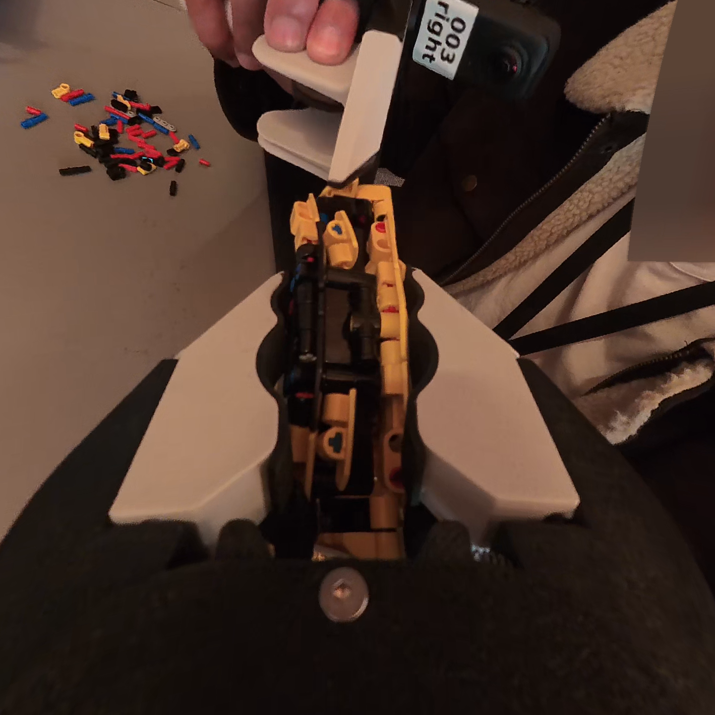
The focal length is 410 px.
Query: Given the smooth grey tabletop at x=0, y=299 and the point at x=136, y=55, return the one closer to the camera.
Result: smooth grey tabletop at x=0, y=299
Query: Given the point at x=540, y=466 and the point at x=56, y=419, return the one closer to the camera.
Result: point at x=540, y=466
Query: Given the point at x=209, y=42 and the point at x=135, y=560, return the one closer to the camera.
Result: point at x=135, y=560
Query: Given the point at x=543, y=276 and the point at x=72, y=668, return the one closer to the camera.
Result: point at x=72, y=668
Query: Quick check: how far is the point at x=135, y=560 from the smooth grey tabletop at x=0, y=299 in cm?
Result: 32.9
